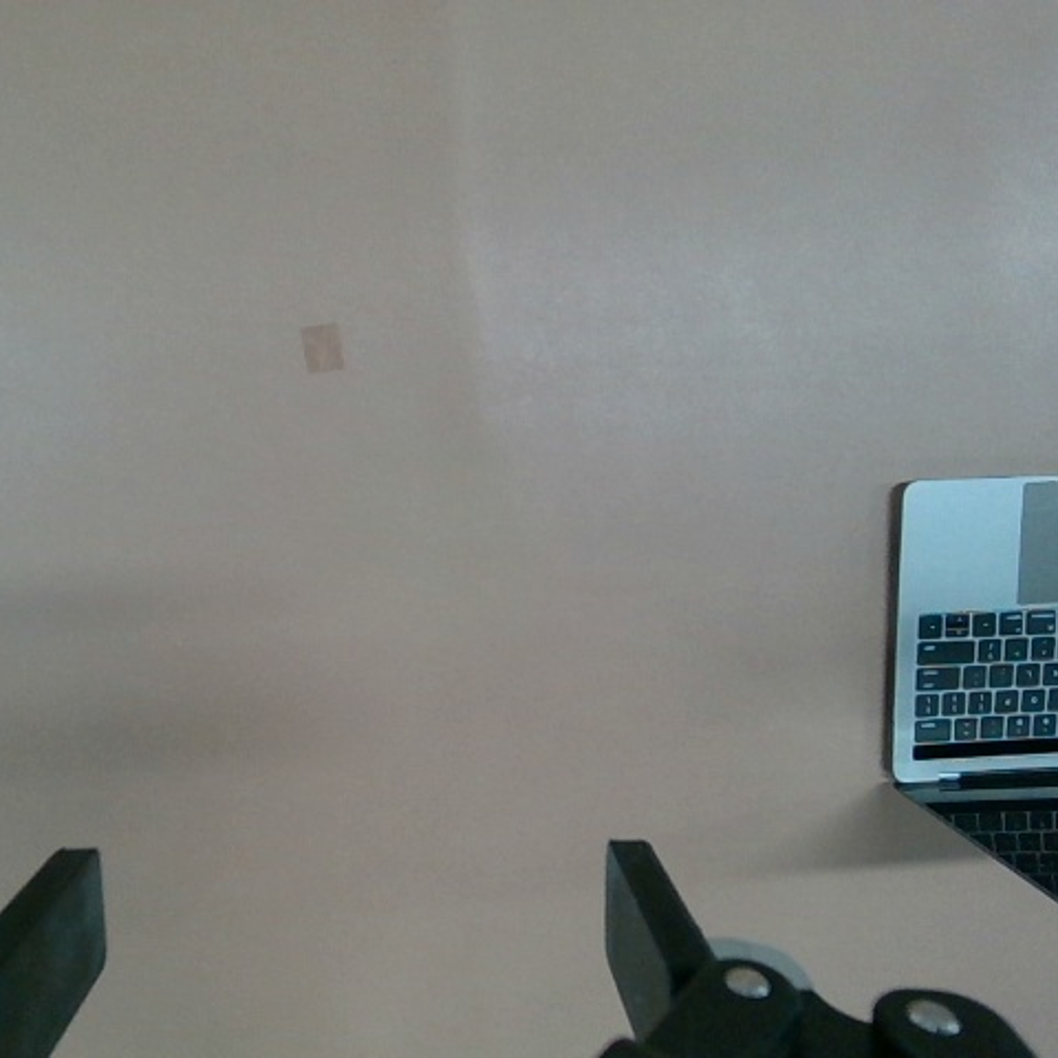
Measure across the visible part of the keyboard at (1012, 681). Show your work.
True size ≈ 10.0 cm
Endpoints: (1010, 611), (1015, 752)
Size in the image = √((1015 - 1010)² + (752 - 611)²) = 141 px
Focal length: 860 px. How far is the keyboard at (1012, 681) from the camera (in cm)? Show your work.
Distance = focal length × true size / size in the image = 860 × 10.0 / 141 = 61.0 cm
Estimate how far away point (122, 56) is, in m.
0.52
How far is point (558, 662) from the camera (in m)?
0.57
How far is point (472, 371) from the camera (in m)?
0.55
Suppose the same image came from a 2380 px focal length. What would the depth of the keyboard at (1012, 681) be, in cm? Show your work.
Distance = focal length × true size / size in the image = 2380 × 10.0 / 141 = 168.8 cm
